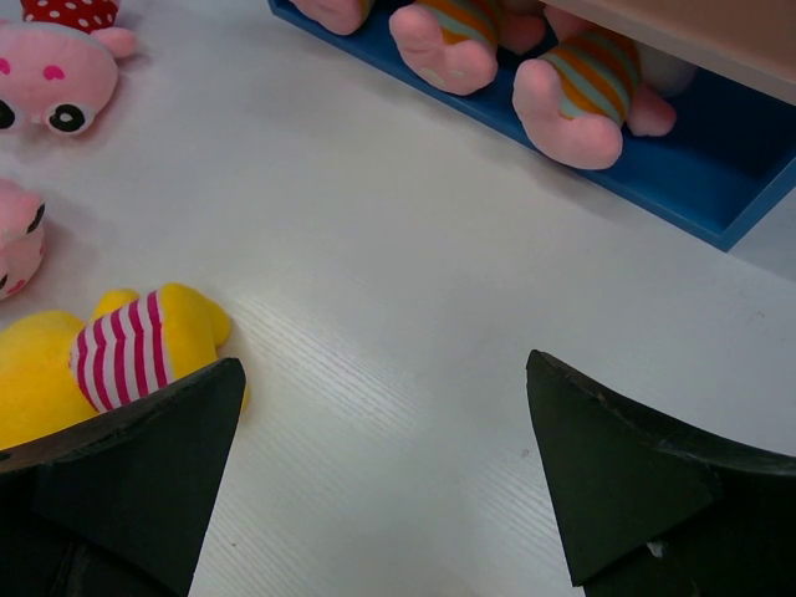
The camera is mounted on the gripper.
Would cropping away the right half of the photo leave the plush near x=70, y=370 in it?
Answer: yes
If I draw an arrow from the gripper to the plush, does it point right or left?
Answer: left
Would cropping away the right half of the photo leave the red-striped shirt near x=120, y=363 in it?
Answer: yes
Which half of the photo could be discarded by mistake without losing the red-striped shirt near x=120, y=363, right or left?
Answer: right
